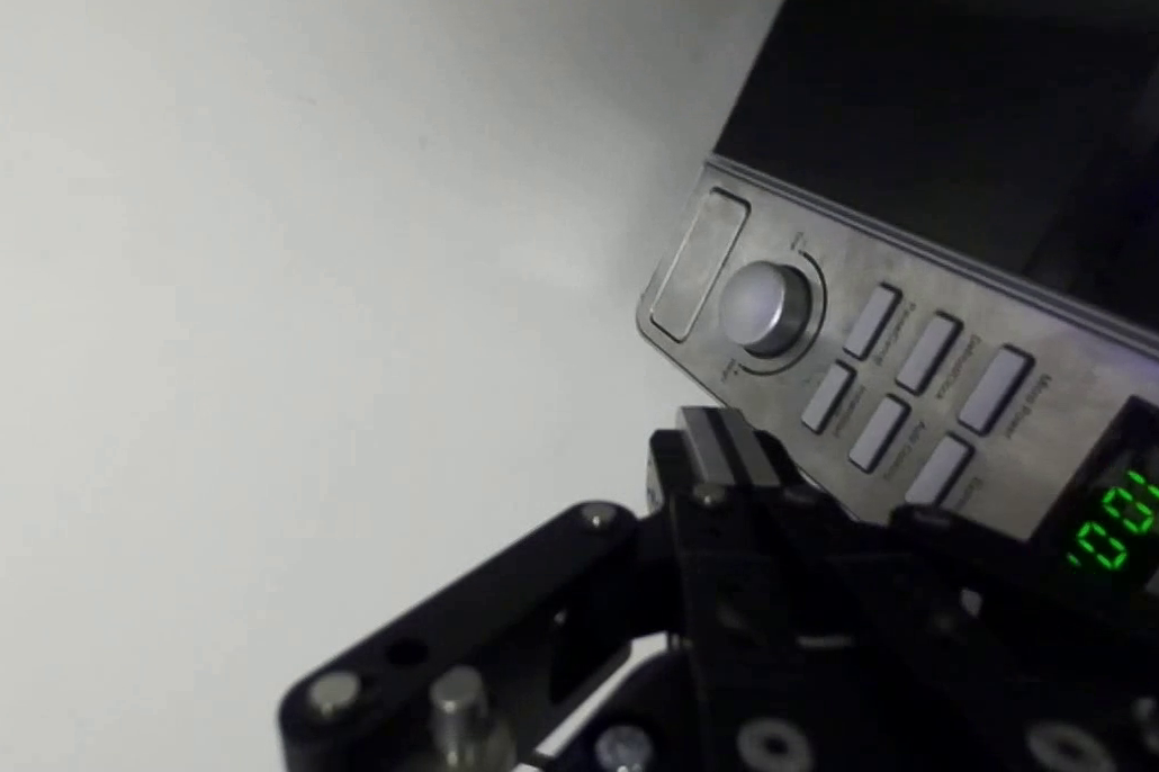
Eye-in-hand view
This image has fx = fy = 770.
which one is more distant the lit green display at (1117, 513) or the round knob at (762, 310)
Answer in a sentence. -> The round knob, it's more distant.
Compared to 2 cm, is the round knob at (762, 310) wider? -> yes
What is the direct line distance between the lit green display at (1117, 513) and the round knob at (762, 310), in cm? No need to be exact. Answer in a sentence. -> I get 12 cm.
